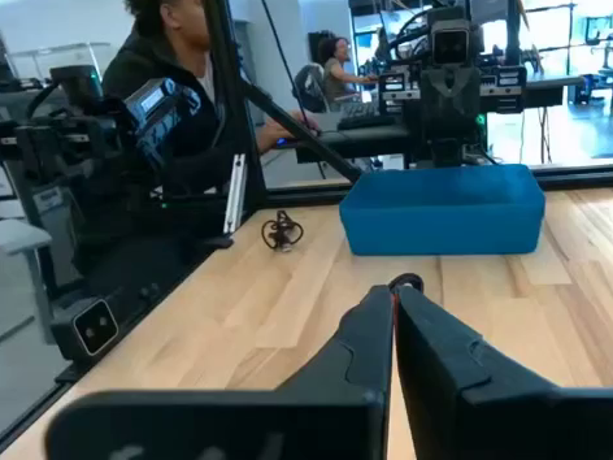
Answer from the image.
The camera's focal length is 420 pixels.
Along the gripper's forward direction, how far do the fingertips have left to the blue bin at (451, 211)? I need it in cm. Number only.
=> 37.0
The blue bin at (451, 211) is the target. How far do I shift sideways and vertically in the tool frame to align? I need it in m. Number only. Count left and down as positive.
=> [-0.095, 0.097]
